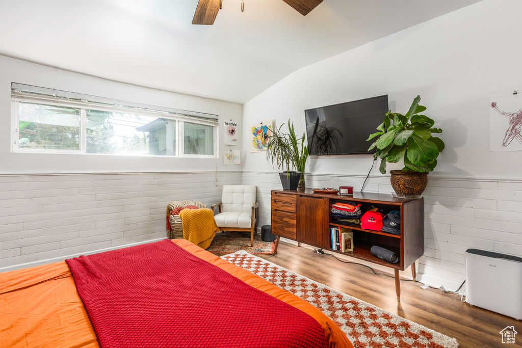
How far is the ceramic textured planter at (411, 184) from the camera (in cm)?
229.1
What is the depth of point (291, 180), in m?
3.332
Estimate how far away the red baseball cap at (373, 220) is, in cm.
236.3
